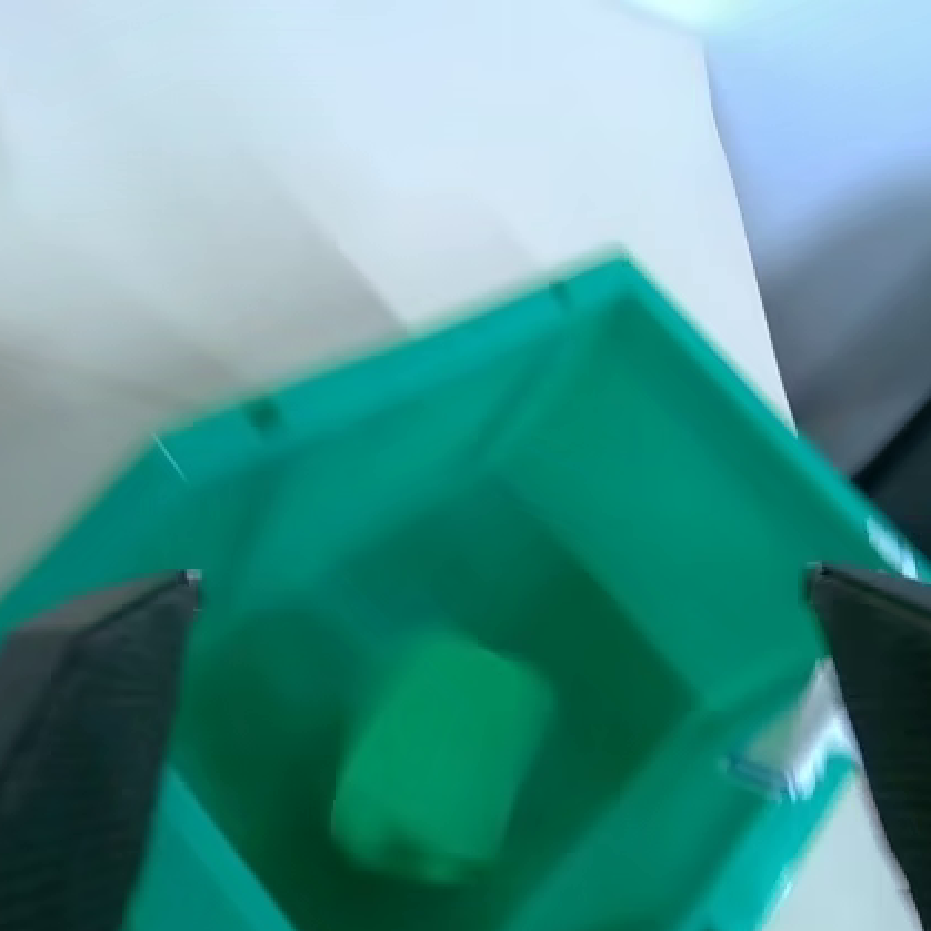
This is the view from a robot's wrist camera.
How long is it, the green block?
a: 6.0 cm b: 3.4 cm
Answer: a
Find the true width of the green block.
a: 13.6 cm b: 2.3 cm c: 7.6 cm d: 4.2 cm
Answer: d
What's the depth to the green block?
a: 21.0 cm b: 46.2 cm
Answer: a
